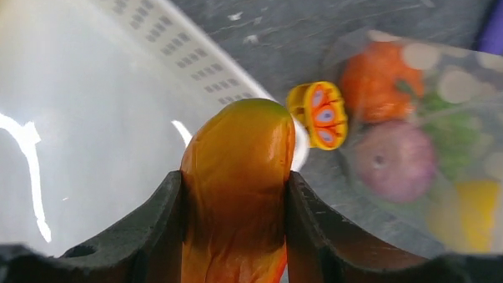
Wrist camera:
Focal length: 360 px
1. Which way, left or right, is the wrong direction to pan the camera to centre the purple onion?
Left
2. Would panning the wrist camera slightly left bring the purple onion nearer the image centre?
No
